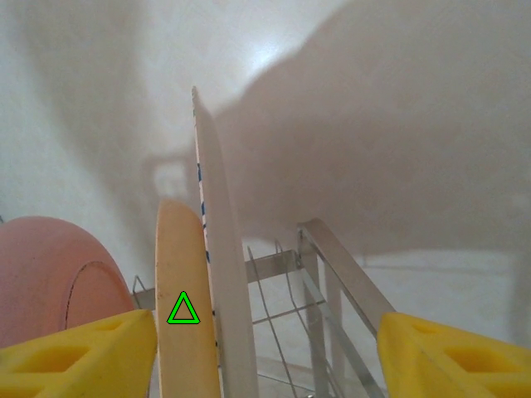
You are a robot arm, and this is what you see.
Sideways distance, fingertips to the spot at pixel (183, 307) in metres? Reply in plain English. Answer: Roughly 0.04 meters left for the spot at pixel (183, 307).
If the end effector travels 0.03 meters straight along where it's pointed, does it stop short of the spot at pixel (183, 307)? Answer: yep
